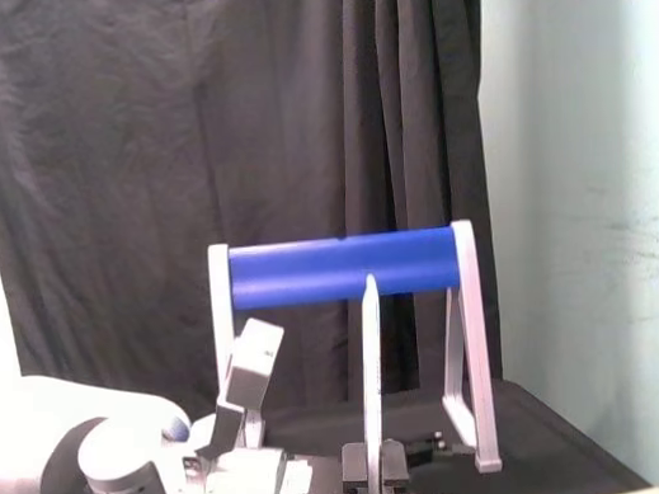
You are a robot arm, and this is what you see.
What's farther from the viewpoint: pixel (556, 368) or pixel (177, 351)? pixel (177, 351)
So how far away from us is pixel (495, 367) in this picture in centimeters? 93.4 centimeters
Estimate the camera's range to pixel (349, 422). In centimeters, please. 69.4 centimeters
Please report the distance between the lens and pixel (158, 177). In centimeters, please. 127.9 centimeters
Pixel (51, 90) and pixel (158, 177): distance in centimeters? 36.0 centimeters
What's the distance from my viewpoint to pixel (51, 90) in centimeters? 131.3 centimeters
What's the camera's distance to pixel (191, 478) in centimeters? 35.3 centimeters
